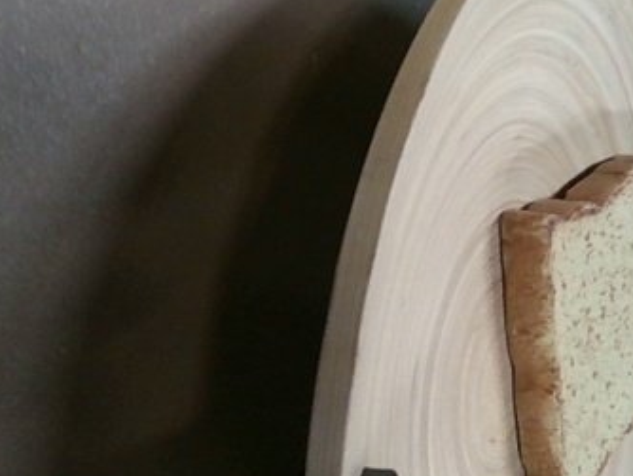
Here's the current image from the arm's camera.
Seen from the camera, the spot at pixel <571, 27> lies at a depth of 0.24m.
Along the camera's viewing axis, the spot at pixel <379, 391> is 0.18m out.
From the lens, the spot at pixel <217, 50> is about 0.17m away.
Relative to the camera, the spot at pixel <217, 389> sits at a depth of 0.18m.
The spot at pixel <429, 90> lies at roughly 0.15m from the camera.
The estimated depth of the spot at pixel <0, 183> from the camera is 0.14m.
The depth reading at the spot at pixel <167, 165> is 0.16m.
